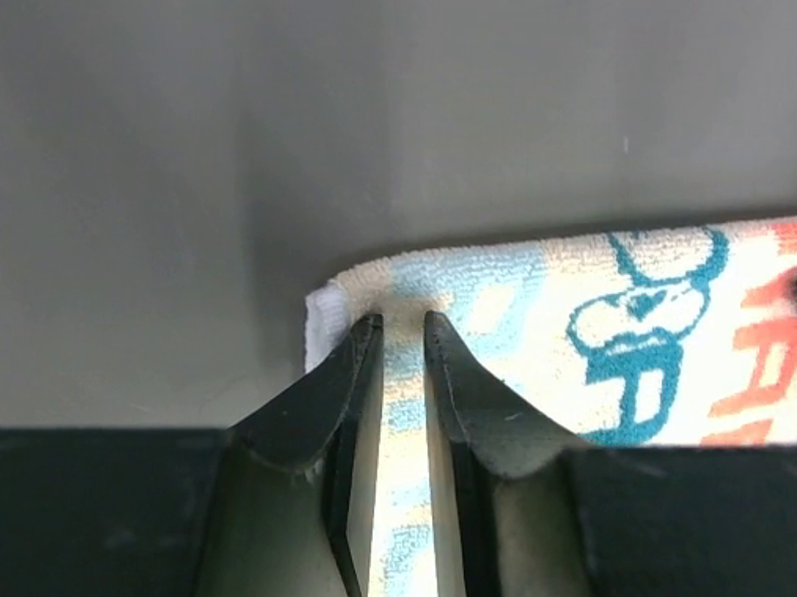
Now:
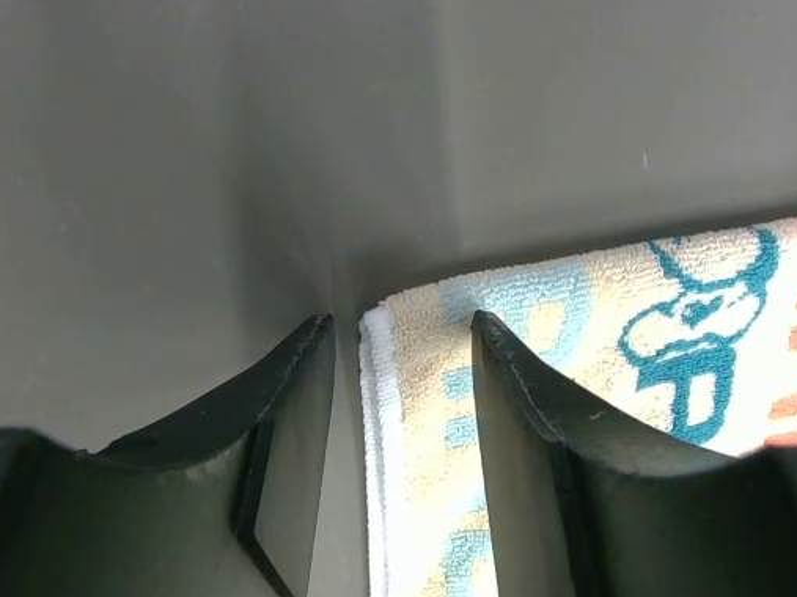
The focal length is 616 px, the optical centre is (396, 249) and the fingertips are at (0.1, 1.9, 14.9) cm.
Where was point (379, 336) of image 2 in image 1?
[327, 314]
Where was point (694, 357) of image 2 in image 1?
[643, 352]
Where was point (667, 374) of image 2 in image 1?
[618, 369]
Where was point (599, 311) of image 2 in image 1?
[548, 299]
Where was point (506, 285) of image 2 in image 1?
[462, 267]
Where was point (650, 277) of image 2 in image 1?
[604, 271]
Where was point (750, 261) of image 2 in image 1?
[701, 262]
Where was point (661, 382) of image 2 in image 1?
[611, 377]
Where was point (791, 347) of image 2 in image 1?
[735, 348]
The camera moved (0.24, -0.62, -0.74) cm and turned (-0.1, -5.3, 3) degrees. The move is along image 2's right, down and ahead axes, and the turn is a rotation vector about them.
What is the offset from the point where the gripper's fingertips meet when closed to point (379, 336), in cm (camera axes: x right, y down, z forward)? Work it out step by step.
Same point in image 1: (327, 314)
Lens distortion: small
Without the rotation = (327, 314) rotated by (0.1, 5.3, -3) degrees = (388, 315)
Disparity in y = 315 - 336 = -21 px
Pixels from centre = 315 - 249 = 66 px
Depth = (focal length * move down - pixels from centre * move ahead) / disparity = (616 * (-0.62) - 66 * (-0.74)) / (-21) = (-381.92 - (-48.84)) / (-21) = -333.08 / (-21) = 15.9 cm
Right of the camera = (x - centre x) * depth / focal length = (379 - 396) * 15.9 / 616 = -0.4 cm
Down from the camera = (y - centre y) * depth / focal length = (336 - 249) * 15.9 / 616 = 2.2 cm
Offset = (right, down, depth) - fingertips = (-0.4, 2.2, 15.9) - (0.1, 1.9, 14.9) = (-0.5, 0.3, 1.0) cm
If I closed now, would that point be between the fingertips? yes
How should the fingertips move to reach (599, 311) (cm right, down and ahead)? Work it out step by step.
Same point in image 1: (548, 299)
Lens distortion: small
Without the rotation = (548, 299) rotated by (0.1, 5.3, -3) degrees = (612, 290)
Disparity in y = 290 - 311 = -21 px
Pixels from centre = 290 - 249 = 41 px
Depth = (focal length * move down - pixels from centre * move ahead) / disparity = (616 * (-0.62) - 41 * (-0.74)) / (-21) = (-381.92 - (-30.34)) / (-21) = -351.58 / (-21) = 16.7 cm
Right of the camera = (x - centre x) * depth / focal length = (599 - 396) * 16.7 / 616 = 5.5 cm
Down from the camera = (y - centre y) * depth / focal length = (311 - 249) * 16.7 / 616 = 1.7 cm
Offset = (right, down, depth) - fingertips = (5.5, 1.7, 16.7) - (0.1, 1.9, 14.9) = (5.4, -0.2, 1.8) cm
If I closed now, would that point be between the fingertips? no
